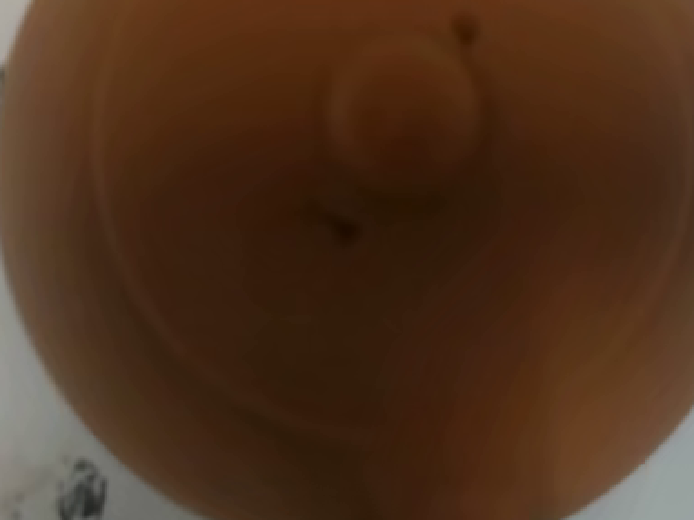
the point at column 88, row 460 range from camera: 20.1 cm
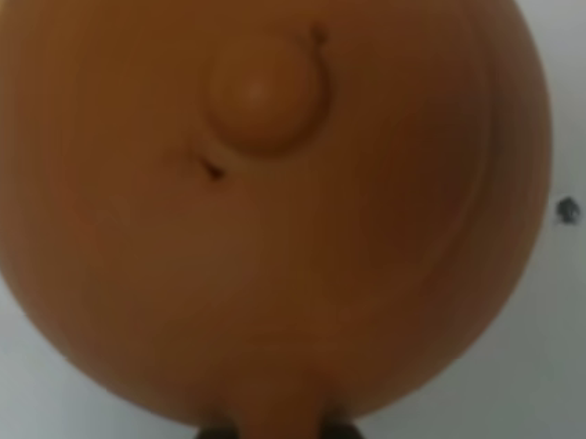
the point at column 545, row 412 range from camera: 24.8 cm
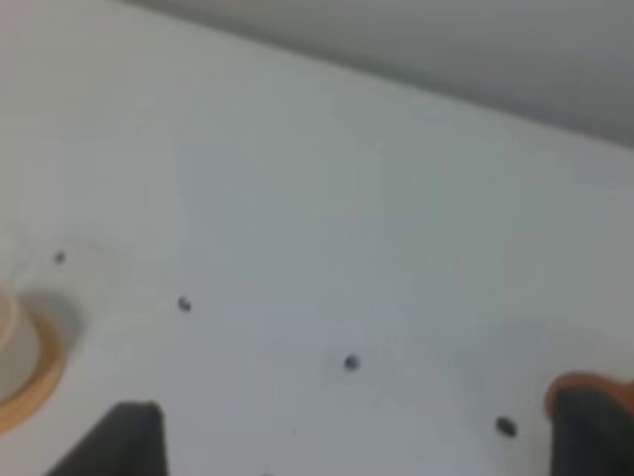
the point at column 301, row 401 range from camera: 40.9 cm
